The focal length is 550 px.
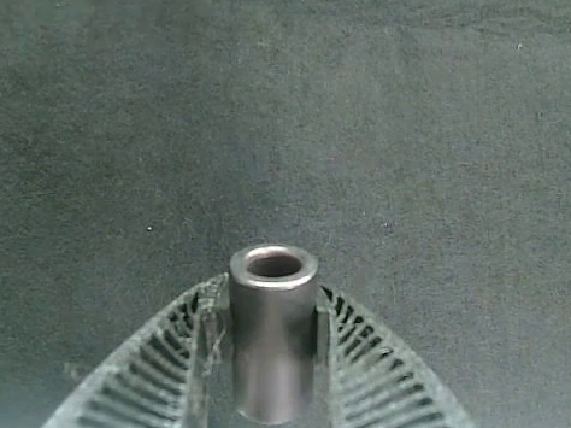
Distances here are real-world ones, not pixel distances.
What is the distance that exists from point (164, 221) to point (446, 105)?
0.476 ft

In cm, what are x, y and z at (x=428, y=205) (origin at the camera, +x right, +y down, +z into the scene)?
(6.7, -0.4, 25.9)

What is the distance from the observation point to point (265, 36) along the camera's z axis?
25.8 centimetres

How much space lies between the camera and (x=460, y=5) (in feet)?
0.904

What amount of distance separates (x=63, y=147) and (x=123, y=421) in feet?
0.582

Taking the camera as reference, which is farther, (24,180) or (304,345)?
(24,180)

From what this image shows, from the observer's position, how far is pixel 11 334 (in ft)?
0.739

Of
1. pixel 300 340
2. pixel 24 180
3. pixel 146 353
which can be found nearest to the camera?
pixel 146 353

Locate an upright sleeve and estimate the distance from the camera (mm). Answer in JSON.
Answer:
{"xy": [275, 346], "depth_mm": 123}

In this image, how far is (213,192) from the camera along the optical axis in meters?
0.245

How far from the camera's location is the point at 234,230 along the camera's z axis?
0.801ft

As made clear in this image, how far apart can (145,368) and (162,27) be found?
193mm

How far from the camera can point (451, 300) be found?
0.254 m

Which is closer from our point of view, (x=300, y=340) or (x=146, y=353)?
(x=146, y=353)

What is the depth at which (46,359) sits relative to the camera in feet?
0.741

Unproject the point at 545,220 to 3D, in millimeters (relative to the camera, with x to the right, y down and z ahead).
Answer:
(125, 3, 266)

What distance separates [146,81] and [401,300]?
0.153 metres

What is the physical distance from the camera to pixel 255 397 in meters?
0.130
